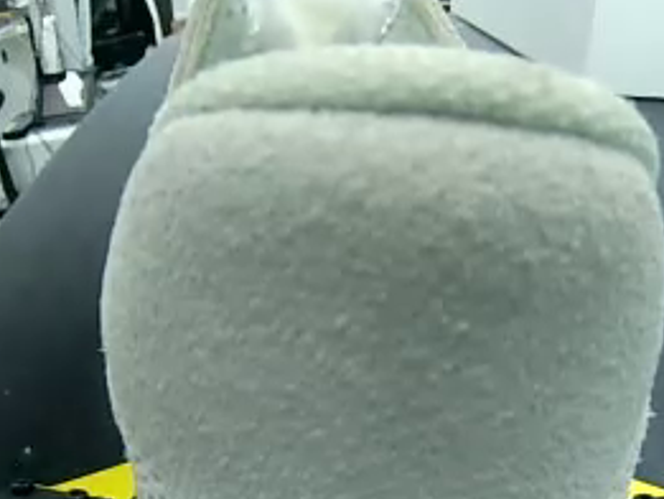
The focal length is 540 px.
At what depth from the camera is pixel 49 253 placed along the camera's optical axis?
0.24 meters

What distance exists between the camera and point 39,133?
65.44 inches

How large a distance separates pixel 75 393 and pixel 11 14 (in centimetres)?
210.3

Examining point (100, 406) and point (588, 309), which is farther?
point (100, 406)

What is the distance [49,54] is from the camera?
6.084 feet

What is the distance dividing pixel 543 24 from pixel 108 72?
2214 millimetres

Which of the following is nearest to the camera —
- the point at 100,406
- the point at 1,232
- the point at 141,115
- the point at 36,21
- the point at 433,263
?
the point at 433,263

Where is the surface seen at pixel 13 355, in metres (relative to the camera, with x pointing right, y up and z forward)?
(-0.124, -0.039, 0.180)

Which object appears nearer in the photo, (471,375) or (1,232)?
(471,375)

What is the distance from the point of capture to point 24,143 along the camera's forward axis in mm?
1651

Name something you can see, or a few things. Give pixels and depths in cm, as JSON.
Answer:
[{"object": "sneaker", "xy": [387, 337], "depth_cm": 5.0}]

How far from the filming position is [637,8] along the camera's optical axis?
35.0 centimetres

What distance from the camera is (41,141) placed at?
1.66 m

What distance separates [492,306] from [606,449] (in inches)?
1.03

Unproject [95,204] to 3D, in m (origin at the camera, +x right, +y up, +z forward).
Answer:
(-0.130, 0.025, 0.275)

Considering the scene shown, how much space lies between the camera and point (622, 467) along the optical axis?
58 mm

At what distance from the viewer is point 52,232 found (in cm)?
25.4

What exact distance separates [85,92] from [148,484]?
1914 millimetres
